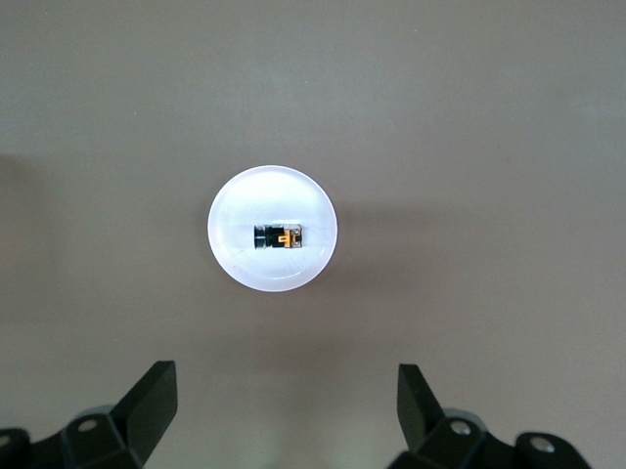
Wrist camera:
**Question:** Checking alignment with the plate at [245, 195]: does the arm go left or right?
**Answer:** left

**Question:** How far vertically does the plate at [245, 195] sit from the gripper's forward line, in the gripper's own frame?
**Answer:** 7.3 centimetres up

